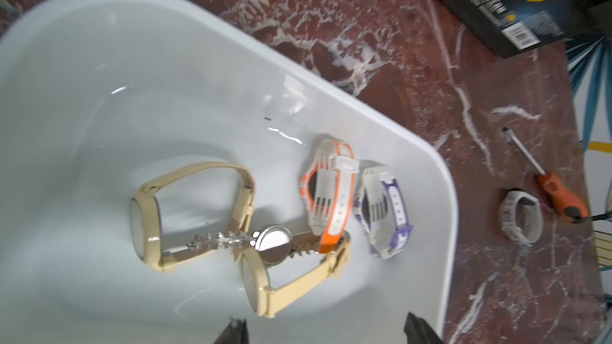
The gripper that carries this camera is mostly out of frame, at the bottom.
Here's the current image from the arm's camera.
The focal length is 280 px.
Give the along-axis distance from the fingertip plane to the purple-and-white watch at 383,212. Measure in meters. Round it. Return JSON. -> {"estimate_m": 0.12}
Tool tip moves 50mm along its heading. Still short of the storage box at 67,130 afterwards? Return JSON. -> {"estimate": true}
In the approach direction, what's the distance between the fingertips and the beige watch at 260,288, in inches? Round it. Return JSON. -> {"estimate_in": 2}
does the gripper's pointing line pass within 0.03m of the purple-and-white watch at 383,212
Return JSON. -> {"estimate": false}
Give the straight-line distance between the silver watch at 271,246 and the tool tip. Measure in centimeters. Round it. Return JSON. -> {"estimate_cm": 9}
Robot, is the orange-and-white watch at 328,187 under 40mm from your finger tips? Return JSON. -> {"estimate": false}
